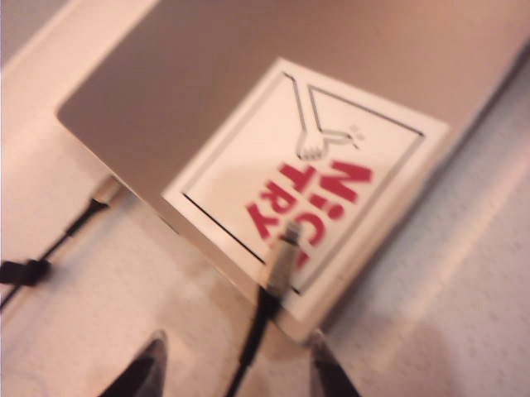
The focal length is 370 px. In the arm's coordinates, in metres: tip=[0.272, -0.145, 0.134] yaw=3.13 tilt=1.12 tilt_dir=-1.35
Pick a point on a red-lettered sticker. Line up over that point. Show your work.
Red-lettered sticker: at (310, 186)
Spot straight below the gripper: (311, 380)
Error right in the image ≈ 0.011 m
Error up in the image ≈ 0.067 m
Image right, in the arm's axes = (cos(yaw), sin(yaw)) = (cos(3.13), sin(3.13)) = (-1.000, 0.012)
Image up, in the arm's axes = (-sin(yaw), cos(yaw)) = (-0.012, -1.000)
Move = error right · image right + error up · image up = 0.011 · (-1.000, 0.012) + 0.067 · (-0.012, -1.000) = (-0.012, -0.067) m
Target = tip + move = (0.272, -0.145) + (-0.012, -0.067) = (0.260, -0.212) m
Distance to move = √((-0.012)² + (-0.067)²) = 0.068 m
Lined up already (within 0.02 m)? 0.068 ≥ 0.02, so no
